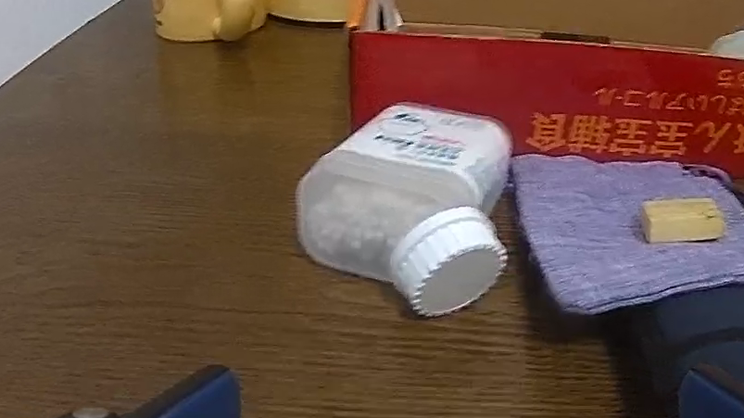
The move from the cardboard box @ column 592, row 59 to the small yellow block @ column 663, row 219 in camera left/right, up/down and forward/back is 0.019 meters right, 0.074 meters down and 0.049 meters back.
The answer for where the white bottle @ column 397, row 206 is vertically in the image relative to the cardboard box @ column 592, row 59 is down.
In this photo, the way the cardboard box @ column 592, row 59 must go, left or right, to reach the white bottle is left.
